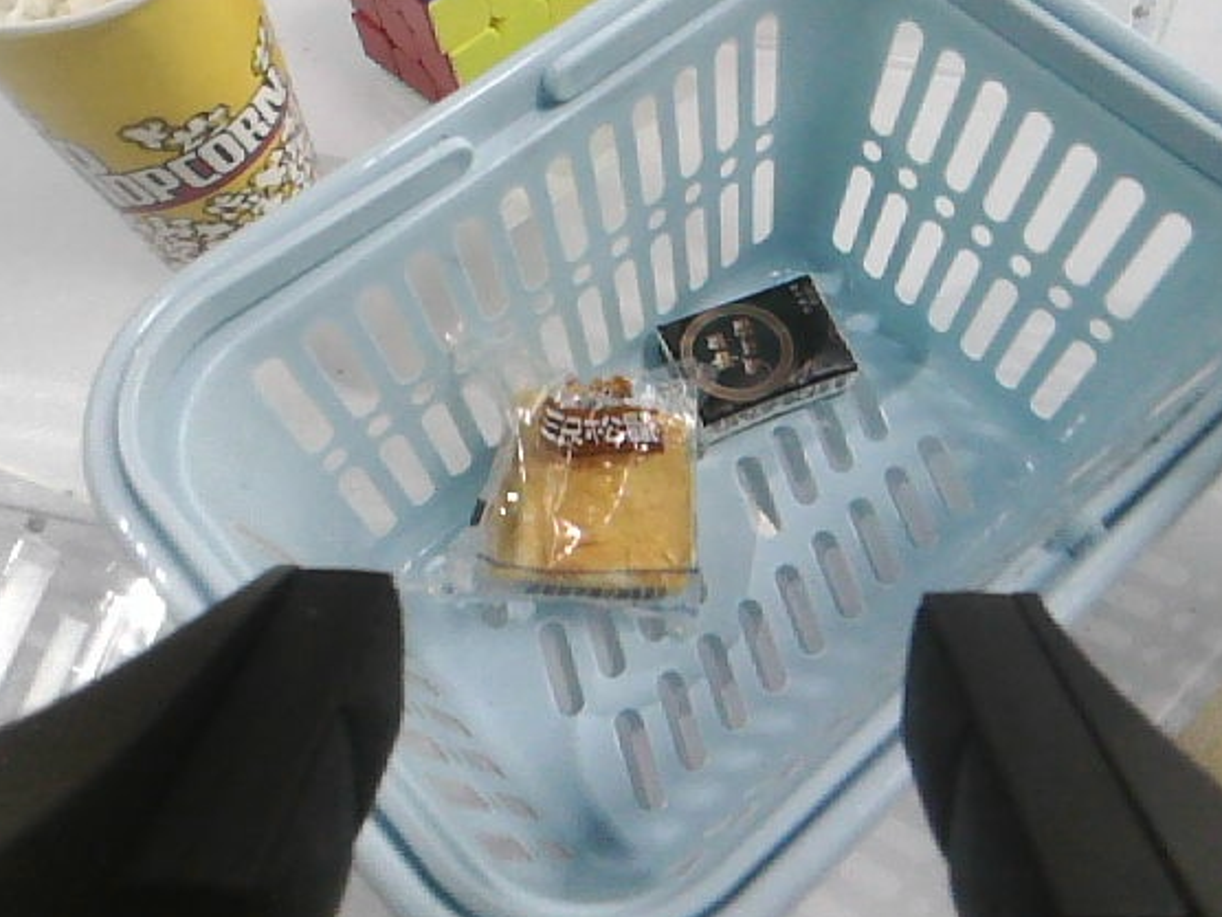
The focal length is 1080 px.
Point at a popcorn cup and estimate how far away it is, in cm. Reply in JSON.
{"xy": [157, 91], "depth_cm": 39.6}
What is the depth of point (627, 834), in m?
0.401
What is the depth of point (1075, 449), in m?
0.430
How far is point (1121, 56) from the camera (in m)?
0.332
